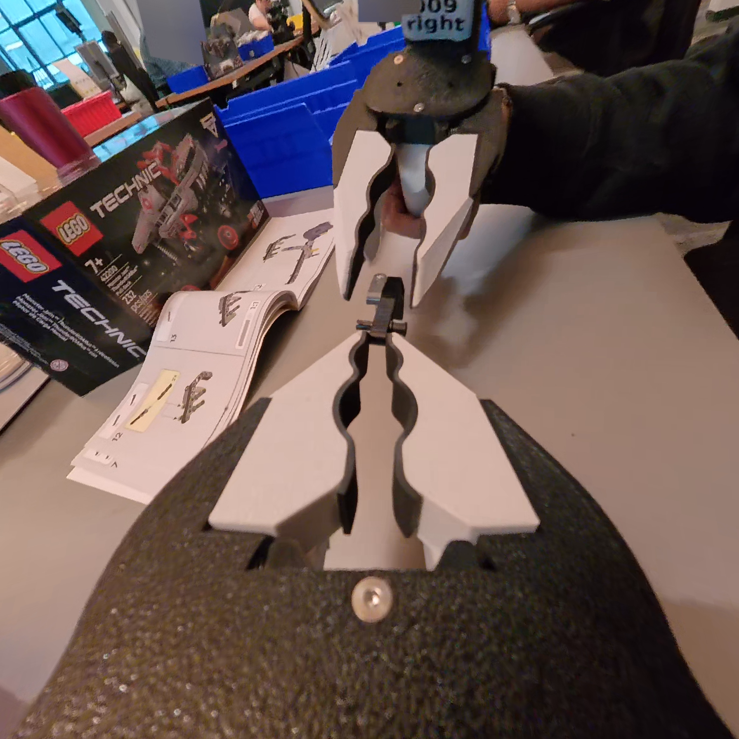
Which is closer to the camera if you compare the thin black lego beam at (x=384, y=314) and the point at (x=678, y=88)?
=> The thin black lego beam at (x=384, y=314)
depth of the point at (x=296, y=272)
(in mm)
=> Around 357 millimeters
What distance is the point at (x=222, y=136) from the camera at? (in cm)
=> Around 40.3 centimeters
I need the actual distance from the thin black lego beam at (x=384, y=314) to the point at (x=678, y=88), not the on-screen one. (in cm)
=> Around 28.2 centimeters
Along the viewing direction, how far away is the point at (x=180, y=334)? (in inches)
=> Around 12.0 inches
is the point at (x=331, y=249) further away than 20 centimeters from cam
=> Yes
